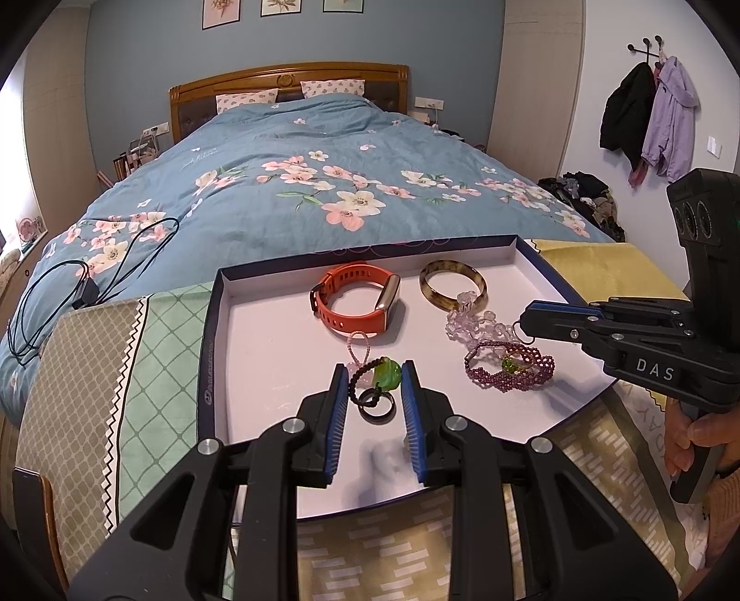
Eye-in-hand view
Input: camera to the point at x=165, y=301 longer than camera to the point at x=184, y=382? Return a boolean.
Output: true
Input: camera to the point at x=232, y=133 longer than camera to the point at x=578, y=157? Return a boolean.
Output: false
Input: camera to the point at x=502, y=121 longer than camera to the point at x=346, y=287? Return a boolean.
Output: true
Input: I'd like the distance from the camera to the point at x=444, y=530. I need it in m.
Output: 0.110 metres
Input: What's the distance between the point at x=578, y=157 and the point at x=232, y=133 in m?
Output: 2.107 metres
